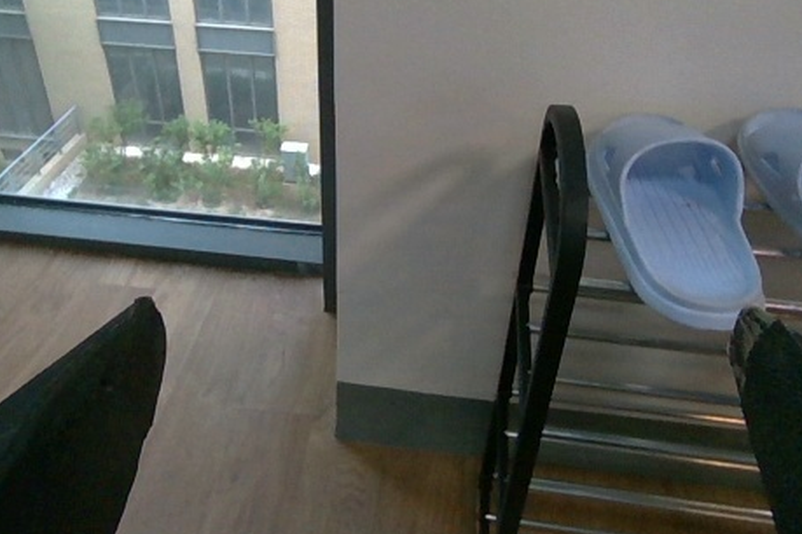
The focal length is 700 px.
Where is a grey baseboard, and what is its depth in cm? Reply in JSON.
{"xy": [373, 412], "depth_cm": 82.3}
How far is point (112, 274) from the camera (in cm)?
123.7
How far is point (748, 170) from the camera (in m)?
0.55
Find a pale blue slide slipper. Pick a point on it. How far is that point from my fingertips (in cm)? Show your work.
Where the fingertips would meet: pixel (439, 322), depth ≈ 10.2 cm
Pale blue slide slipper: pixel (664, 184), depth ≈ 53.0 cm
Ahead = object depth - fingertip depth = 53.0 - 10.2 = 42.8 cm
Right of the fingertips ≈ 21.0 cm
Down from the fingertips ≈ -1.5 cm
Total distance = sqrt(ahead^2 + right^2 + down^2) = sqrt(42.8^2 + 21.0^2 + (-1.5)^2) = 47.7 cm
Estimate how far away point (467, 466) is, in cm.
92.0
